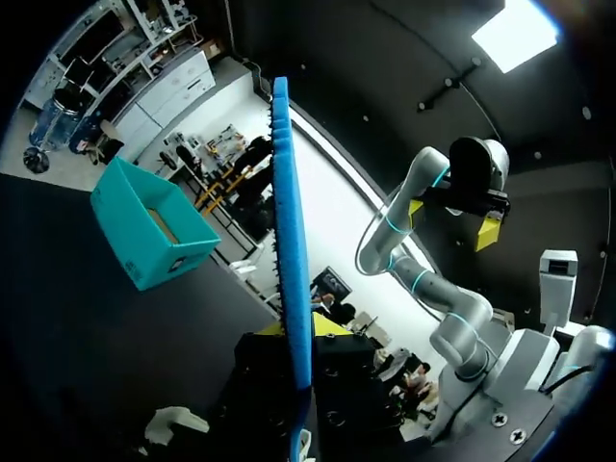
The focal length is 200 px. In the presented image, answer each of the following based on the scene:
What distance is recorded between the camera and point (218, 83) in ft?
7.955

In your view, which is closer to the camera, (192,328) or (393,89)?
(192,328)

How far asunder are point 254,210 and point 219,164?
3.881 ft

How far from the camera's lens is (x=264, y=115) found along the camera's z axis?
316.6cm

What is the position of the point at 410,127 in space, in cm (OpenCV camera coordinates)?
(140.3, -146.4, 220.2)

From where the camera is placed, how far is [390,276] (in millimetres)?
3393

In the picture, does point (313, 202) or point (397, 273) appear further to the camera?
point (313, 202)

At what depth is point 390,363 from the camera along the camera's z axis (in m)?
2.214

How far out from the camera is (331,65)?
2.289 meters

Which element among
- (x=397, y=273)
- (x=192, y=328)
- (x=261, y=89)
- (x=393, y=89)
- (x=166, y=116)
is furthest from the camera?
(x=261, y=89)

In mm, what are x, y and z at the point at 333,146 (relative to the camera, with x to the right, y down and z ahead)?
(406, -1341, 2836)

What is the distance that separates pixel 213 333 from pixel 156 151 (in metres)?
3.198

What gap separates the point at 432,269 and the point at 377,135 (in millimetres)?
2466

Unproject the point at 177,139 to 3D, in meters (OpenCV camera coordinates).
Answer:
(-2.002, -1.506, 2.432)

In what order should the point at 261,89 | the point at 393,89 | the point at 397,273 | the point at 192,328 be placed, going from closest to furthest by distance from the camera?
the point at 192,328
the point at 397,273
the point at 393,89
the point at 261,89

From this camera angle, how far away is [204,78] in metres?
2.054

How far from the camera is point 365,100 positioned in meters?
2.456

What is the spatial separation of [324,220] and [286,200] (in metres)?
3.230

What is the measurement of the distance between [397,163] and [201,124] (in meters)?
3.438

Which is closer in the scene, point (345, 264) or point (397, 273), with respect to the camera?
point (397, 273)

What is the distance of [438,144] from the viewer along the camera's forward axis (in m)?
2.005

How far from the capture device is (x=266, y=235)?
8.989ft

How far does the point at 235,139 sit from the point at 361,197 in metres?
2.416
